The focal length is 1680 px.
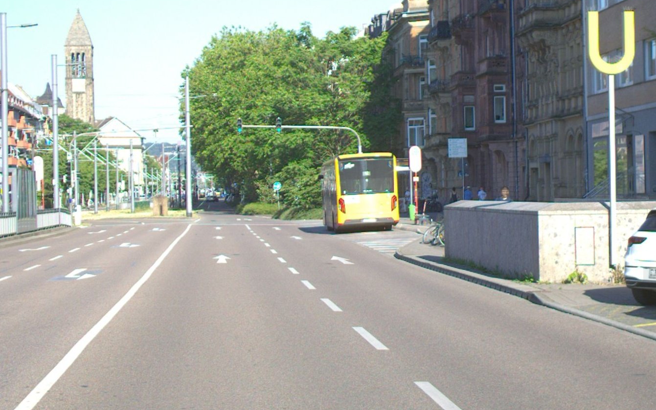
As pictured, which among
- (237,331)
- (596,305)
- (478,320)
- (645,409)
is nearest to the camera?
(645,409)

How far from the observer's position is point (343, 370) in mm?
14748

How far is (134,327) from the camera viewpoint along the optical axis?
64.0 feet

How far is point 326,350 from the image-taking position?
16697 mm

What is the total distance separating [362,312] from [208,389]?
9.21m

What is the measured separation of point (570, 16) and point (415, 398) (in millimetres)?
67604

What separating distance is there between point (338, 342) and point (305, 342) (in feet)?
1.16

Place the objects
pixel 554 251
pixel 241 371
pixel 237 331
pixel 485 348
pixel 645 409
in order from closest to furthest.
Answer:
pixel 645 409 → pixel 241 371 → pixel 485 348 → pixel 237 331 → pixel 554 251

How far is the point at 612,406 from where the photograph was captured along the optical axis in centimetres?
1223

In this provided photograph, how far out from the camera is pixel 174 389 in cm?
1331

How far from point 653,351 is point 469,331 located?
288 cm

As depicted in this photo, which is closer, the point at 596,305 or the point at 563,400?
the point at 563,400

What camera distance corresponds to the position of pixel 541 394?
12962mm

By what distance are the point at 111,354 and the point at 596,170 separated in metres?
61.6

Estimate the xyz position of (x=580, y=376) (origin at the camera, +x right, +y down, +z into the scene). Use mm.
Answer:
(2154, 1455, 14261)

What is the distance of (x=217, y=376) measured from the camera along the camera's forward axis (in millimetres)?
14151

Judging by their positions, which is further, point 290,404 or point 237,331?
point 237,331

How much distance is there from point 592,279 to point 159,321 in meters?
9.52

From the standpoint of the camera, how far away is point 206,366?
1504cm

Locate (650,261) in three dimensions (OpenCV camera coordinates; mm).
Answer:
(4367, 760, 22640)

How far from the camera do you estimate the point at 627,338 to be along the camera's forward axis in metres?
18.3

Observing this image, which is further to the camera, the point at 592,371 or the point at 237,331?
the point at 237,331

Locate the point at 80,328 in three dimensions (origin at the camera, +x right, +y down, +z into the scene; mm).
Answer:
(-2882, 1428, 19578)
